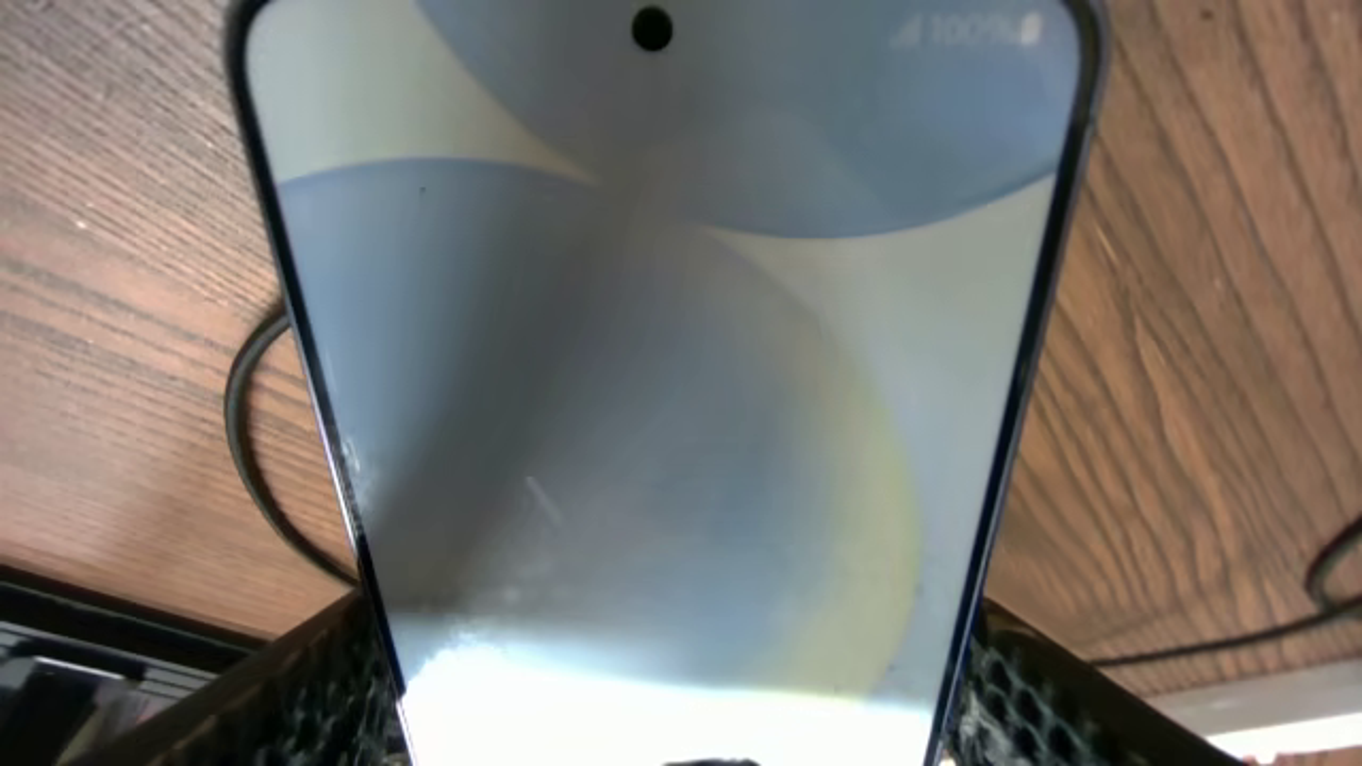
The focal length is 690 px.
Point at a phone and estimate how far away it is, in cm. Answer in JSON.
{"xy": [669, 224], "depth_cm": 6.0}
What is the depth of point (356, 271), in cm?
6.4
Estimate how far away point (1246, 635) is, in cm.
30.6
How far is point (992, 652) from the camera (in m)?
0.080
